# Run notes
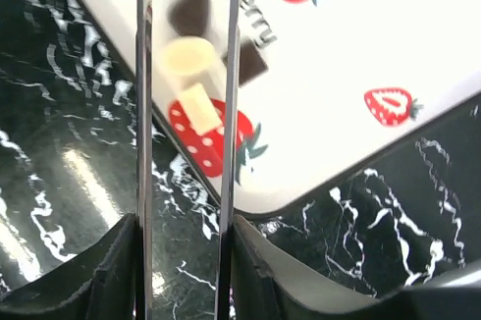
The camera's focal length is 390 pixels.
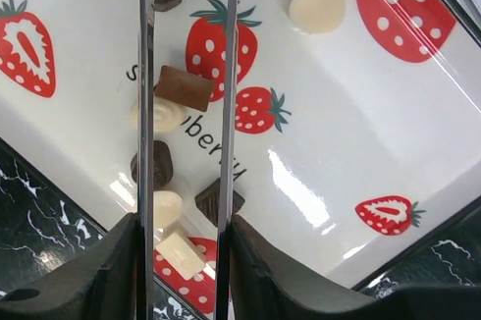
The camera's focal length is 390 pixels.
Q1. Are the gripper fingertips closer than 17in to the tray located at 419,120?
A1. Yes

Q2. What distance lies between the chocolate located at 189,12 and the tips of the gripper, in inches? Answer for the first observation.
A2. It measures 7.7in.

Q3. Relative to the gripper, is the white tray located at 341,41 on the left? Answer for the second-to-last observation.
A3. No

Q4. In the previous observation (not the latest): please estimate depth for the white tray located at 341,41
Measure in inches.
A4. Estimated at 11.4in.

